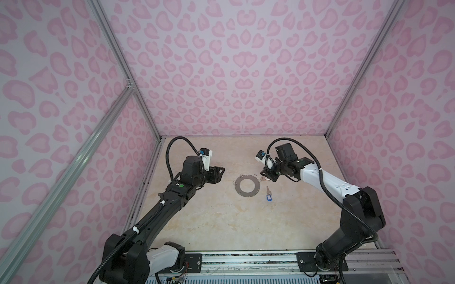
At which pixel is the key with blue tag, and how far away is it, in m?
(269, 198), 0.929 m
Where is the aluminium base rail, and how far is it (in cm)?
(262, 268), 73.7 cm
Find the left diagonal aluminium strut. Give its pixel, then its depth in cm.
(129, 90), 90.1 cm
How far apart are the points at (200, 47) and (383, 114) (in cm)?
90.4
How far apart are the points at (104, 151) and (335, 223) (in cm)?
111.5
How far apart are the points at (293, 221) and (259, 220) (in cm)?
16.2
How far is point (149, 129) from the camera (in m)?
1.17
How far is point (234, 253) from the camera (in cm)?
77.9
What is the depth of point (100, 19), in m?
0.72
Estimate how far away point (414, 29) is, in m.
0.67
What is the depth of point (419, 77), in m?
0.66
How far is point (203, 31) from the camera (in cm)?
79.2
